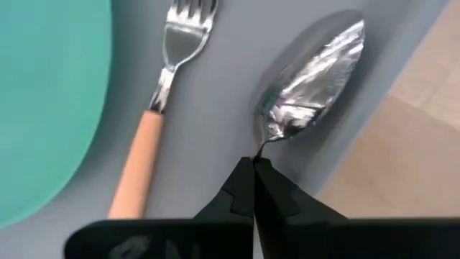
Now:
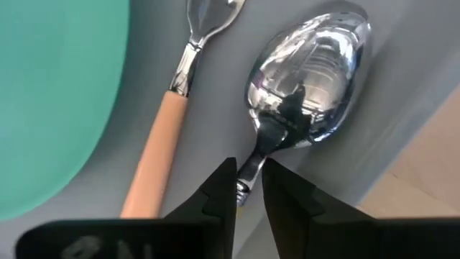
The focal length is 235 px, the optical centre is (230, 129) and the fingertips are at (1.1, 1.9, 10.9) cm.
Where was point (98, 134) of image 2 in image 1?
[87, 145]
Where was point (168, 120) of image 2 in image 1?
[148, 134]
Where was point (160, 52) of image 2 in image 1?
[139, 79]
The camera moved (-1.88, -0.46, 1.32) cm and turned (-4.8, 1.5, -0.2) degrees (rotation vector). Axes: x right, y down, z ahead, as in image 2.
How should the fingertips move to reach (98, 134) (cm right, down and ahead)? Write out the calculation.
Match in image 1: (87, 145)
Lens distortion: small, but the shift is too small to rely on once the turn is undone
Estimated depth ≈ 10.9 cm
Right of the camera = (x - centre x) · depth / focal length = (98 - 230) · 10.9 / 235 = -6.1 cm
Down from the camera = (y - centre y) · depth / focal length = (134 - 129) · 10.9 / 235 = 0.2 cm
Offset = (right, down, depth) - fingertips = (-6.1, 0.2, 10.9) - (1.1, 1.9, 10.9) = (-7.2, -1.7, 0.0) cm
Between the fingers? no
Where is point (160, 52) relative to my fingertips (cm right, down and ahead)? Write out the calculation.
Match in image 1: (139, 79)
Lens distortion: small
Corrected for the turn = (139, 79) rotated by (4.8, -1.5, 0.2) degrees = (130, 57)
Parallax in x = 130 - 160 = -30 px
Pixels from centre = 130 - 230 = -100 px
Depth = (focal length · move right - pixels from centre · move ahead) / parallax = (235 · (-1.88) - (-100) · 1.32) / (-30) = (-441.8 - (-132)) / (-30) = -309.8 / (-30) = 10.3 cm
Right of the camera = (x - centre x) · depth / focal length = (160 - 230) · 10.3 / 235 = -3.1 cm
Down from the camera = (y - centre y) · depth / focal length = (52 - 129) · 10.3 / 235 = -3.4 cm
Offset = (right, down, depth) - fingertips = (-3.1, -3.4, 10.3) - (1.1, 1.9, 10.9) = (-4.2, -5.3, -0.6) cm
Between the fingers? no
